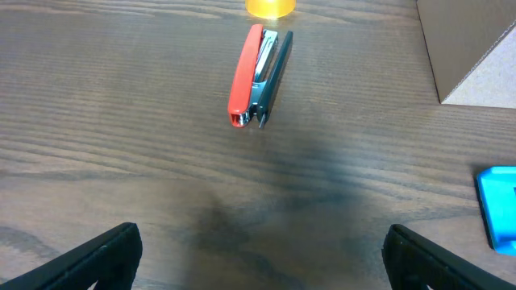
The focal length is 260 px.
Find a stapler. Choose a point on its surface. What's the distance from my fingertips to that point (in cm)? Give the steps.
Where the fingertips would meet: at (257, 238), depth ≈ 9.5 cm
Stapler: at (253, 91), depth ≈ 20.4 cm
Ahead = object depth - fingertip depth = 20.4 - 9.5 = 10.9 cm
Right of the fingertips ≈ -0.4 cm
Down from the fingertips ≈ -7.6 cm
Total distance = sqrt(ahead^2 + right^2 + down^2) = sqrt(10.9^2 + (-0.4)^2 + (-7.6)^2) = 13.3 cm
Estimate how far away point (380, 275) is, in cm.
15.6
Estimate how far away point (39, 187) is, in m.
0.194
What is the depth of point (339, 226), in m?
0.170
